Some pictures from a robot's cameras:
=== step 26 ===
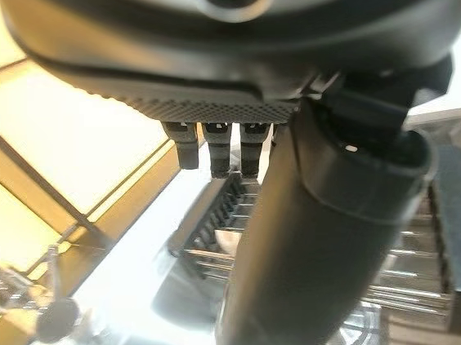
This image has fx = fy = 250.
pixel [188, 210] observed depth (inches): 16.3
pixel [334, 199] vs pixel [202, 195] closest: pixel [334, 199]
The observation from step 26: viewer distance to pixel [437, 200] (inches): 10.4
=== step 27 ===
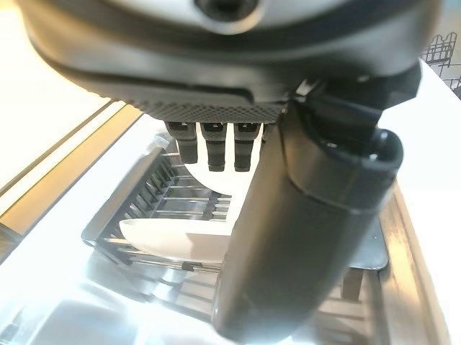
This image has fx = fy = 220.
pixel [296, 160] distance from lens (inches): 2.4
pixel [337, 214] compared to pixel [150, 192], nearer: pixel [337, 214]
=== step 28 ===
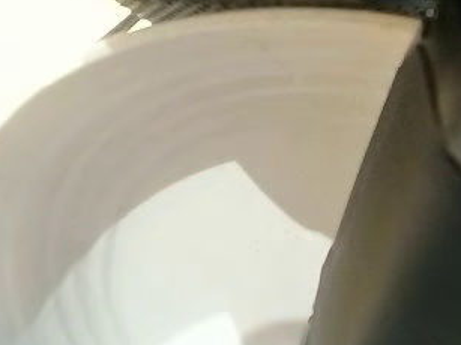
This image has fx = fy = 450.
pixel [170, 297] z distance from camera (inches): 5.9
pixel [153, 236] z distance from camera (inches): 5.5
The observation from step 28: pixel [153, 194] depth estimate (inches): 5.2
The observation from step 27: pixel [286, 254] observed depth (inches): 2.8
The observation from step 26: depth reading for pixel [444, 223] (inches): 9.4
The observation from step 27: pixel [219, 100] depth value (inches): 2.5
